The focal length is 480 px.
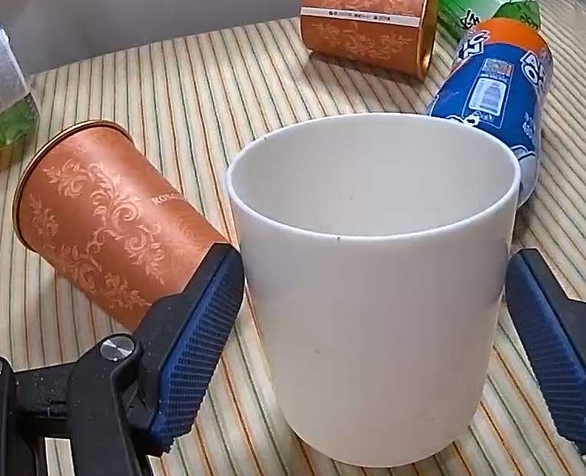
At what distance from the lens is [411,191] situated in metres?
0.145

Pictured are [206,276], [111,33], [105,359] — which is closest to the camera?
[105,359]

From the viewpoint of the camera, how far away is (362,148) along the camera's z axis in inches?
5.59

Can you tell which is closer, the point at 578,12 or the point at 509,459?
the point at 509,459

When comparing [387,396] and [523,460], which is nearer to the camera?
[387,396]

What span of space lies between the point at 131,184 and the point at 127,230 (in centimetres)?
2.1

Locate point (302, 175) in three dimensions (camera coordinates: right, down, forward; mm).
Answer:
(3, -18, 141)

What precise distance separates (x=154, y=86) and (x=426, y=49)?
0.614ft

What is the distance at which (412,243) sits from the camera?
0.282ft

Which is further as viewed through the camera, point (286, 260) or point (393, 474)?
point (393, 474)

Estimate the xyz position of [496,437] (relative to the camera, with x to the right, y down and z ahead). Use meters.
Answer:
(0.079, 0.088, 0.174)

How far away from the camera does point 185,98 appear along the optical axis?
29.8 centimetres

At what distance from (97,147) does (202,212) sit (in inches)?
2.94

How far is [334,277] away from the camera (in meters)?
0.093

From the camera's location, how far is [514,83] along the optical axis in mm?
208

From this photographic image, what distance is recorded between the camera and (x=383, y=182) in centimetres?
14.6

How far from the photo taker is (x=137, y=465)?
6.1 centimetres

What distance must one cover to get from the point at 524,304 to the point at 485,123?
0.372 feet

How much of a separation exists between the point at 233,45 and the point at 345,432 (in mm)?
290

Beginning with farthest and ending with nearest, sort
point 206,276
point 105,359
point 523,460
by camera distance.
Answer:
point 523,460, point 206,276, point 105,359

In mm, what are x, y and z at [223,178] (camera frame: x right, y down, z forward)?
(-39, -32, 259)

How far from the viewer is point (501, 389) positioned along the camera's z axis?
18.7cm
